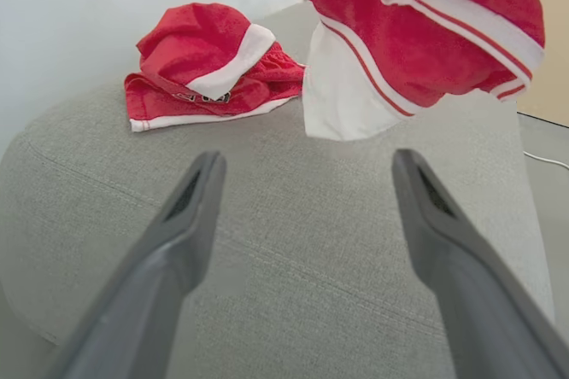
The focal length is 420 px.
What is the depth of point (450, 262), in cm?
7.4
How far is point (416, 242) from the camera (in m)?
0.086
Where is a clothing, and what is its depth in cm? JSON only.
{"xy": [216, 75], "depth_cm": 40.2}
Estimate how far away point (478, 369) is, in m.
0.062
